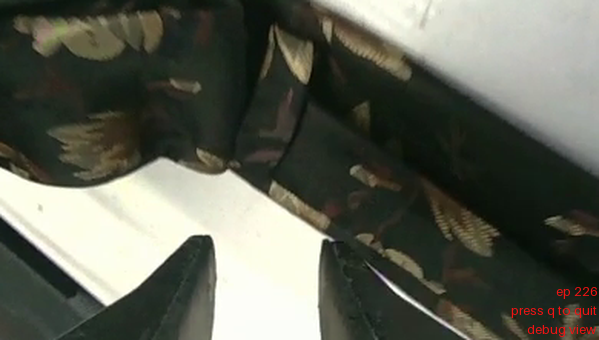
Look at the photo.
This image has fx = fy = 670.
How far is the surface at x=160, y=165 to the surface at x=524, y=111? 131 millimeters
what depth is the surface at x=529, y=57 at 140 millimeters
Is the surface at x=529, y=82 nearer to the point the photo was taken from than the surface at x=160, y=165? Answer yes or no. Yes
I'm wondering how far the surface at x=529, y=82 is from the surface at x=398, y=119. 31 millimeters
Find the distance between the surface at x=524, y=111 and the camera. 147 millimeters
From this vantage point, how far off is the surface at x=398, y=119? 161 millimeters
